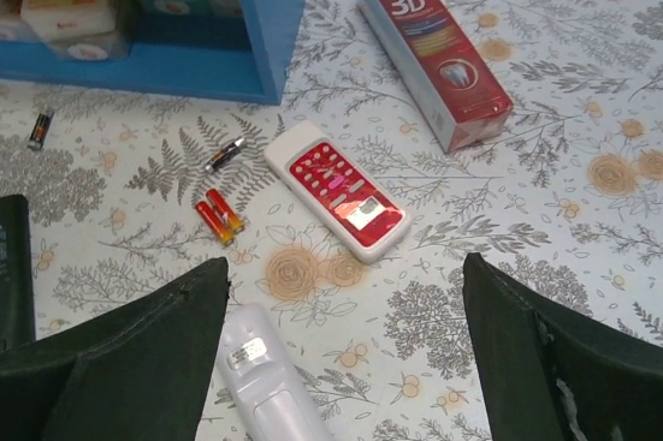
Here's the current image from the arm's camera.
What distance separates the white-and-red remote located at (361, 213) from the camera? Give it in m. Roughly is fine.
0.37
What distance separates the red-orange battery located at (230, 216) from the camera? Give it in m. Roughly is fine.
0.37
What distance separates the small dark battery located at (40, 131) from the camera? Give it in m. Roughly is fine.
0.41
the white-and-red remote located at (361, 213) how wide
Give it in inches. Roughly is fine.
2
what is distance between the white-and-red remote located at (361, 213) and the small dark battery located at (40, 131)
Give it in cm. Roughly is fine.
30
